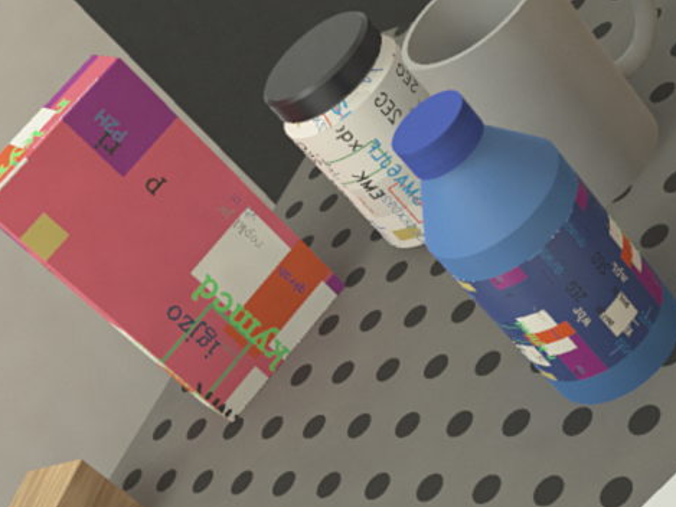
Checking: how far is the bottle at (538, 251) from the spot at pixel (28, 425)?
Answer:
approximately 60.0 cm
Give me the depth of the jar at (353, 118).
Answer:
approximately 60.6 cm
Which has more distance from the camera: the box at (156, 235) or the bottle at (538, 251)?
Answer:
the box
The box at (156, 235) from the spot at pixel (336, 105), distance?
Answer:
approximately 10.4 cm
which one is more distant the spot at pixel (28, 425) or the spot at pixel (594, 297)
Answer:
the spot at pixel (28, 425)
Given the spot at pixel (570, 185) and the spot at pixel (457, 311), return the one farther from the camera.
Answer:
the spot at pixel (457, 311)
